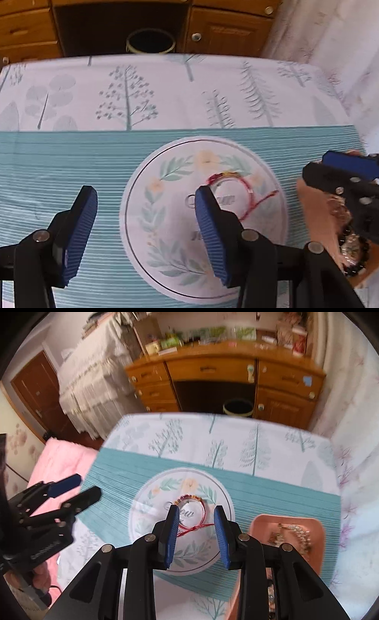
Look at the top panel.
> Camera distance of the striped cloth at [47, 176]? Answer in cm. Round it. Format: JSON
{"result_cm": 25}
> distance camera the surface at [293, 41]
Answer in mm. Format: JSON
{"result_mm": 703}
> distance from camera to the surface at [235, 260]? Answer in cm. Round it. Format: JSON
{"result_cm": 7}
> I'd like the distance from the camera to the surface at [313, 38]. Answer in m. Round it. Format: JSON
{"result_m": 0.62}
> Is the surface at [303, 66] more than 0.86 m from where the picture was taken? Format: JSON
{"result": false}
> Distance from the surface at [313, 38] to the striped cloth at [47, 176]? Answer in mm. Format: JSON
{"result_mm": 798}
